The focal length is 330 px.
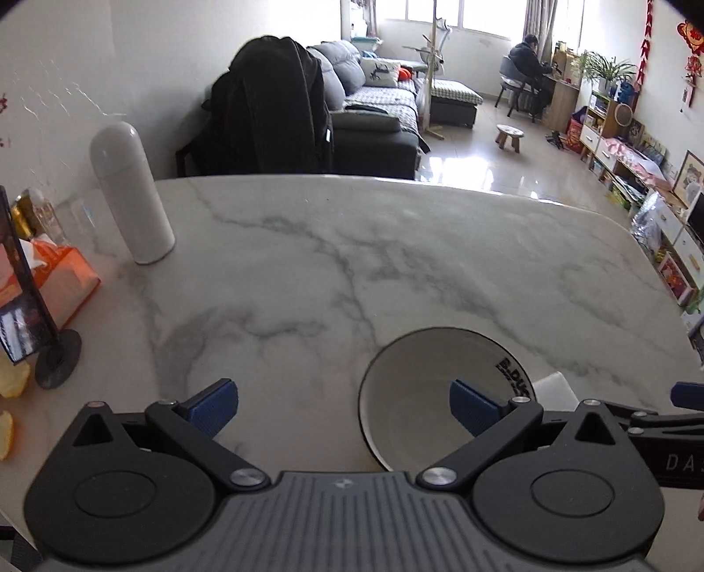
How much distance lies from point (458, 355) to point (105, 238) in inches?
20.86

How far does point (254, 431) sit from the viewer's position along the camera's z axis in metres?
0.240

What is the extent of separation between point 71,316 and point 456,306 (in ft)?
1.536

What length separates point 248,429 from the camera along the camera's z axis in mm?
240

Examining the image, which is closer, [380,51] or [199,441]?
[199,441]

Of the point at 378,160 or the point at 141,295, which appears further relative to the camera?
the point at 378,160

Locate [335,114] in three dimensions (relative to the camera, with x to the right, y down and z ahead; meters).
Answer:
(-0.029, -0.716, 1.096)

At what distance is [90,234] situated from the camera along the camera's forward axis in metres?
0.433

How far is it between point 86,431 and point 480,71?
502.6 centimetres

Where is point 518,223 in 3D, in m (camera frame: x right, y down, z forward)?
(0.253, -0.115, 0.416)

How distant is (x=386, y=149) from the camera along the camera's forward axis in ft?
3.594

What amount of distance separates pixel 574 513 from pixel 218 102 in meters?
1.216

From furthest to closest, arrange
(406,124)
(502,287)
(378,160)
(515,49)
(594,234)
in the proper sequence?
(515,49), (406,124), (378,160), (594,234), (502,287)

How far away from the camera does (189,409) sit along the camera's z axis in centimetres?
9.9

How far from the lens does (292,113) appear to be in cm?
83.9

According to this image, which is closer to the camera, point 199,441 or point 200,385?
point 199,441

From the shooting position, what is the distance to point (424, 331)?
219 millimetres

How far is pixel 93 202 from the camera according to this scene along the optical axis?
0.513 m

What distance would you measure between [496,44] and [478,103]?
1951 mm

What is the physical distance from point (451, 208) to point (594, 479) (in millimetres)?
440

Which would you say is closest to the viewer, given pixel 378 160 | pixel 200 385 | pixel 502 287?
pixel 200 385

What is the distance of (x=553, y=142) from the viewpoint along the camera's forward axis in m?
2.752

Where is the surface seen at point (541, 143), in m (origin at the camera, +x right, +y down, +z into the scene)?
(2.111, -1.692, 2.704)
